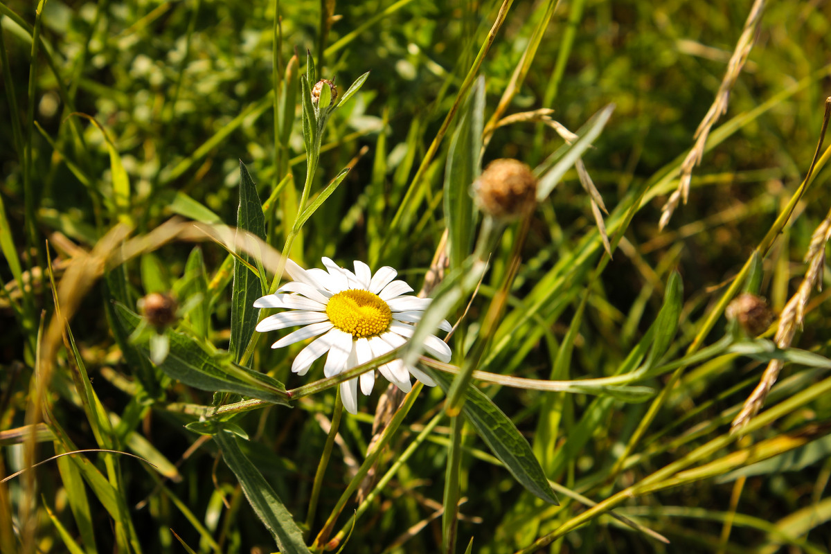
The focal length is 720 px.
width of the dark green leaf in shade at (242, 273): 0.6 cm
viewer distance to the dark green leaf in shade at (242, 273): 17.7 cm
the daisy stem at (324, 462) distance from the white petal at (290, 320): 3.8 cm
